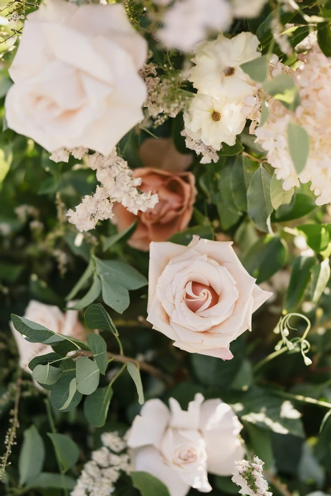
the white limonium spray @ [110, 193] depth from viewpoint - 44.3 centimeters
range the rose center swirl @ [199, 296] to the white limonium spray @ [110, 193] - 9.6 centimeters
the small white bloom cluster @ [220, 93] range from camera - 43.9 centimeters
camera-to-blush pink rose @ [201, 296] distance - 46.2 centimeters
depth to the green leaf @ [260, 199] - 49.3 centimeters
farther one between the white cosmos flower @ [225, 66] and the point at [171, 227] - The point at [171, 227]
